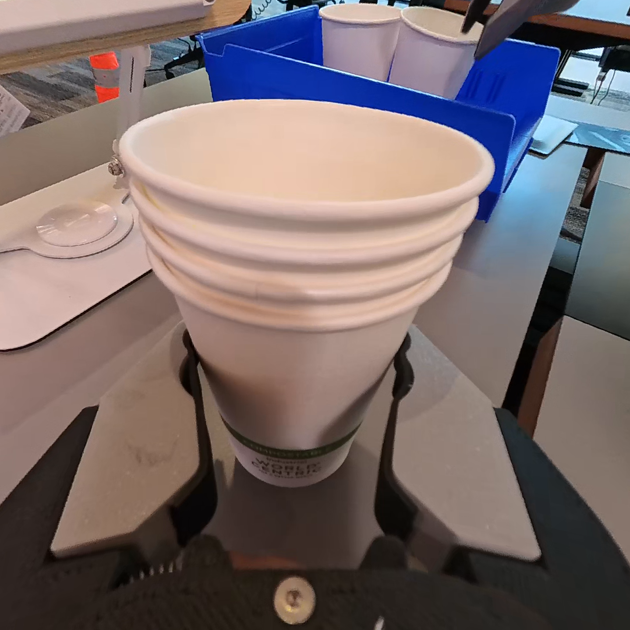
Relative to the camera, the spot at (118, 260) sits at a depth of twenty-eight centimetres.
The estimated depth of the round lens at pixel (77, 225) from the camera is twenty-nine centimetres.
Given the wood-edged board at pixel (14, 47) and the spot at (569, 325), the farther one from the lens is the spot at (569, 325).
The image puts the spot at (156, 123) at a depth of nine centimetres.
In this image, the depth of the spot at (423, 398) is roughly nine centimetres.
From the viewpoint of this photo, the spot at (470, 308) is twenty-eight centimetres away.
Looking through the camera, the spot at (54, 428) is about eighteen centimetres away.
